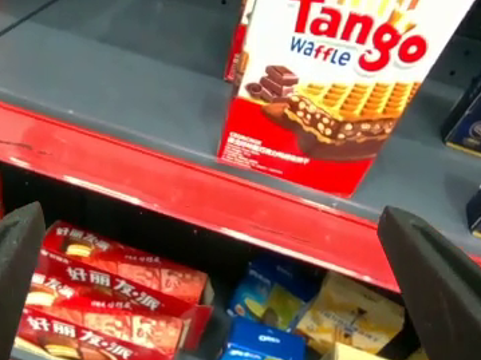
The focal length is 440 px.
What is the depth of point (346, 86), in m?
0.25
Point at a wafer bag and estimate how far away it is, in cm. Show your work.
Pixel: (338, 70)
Opposite edges: (242, 48), (414, 94)
Apparent size = sqrt((414 - 242)^2 + (94 - 48)^2) = 178 px
Real size ≈ 10.3 cm
Distance from the camera = focal length * real size / apparent size = 440 * 10.3 / 178 = 25.5 cm
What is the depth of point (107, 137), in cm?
30.0
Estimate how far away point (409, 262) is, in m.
0.11
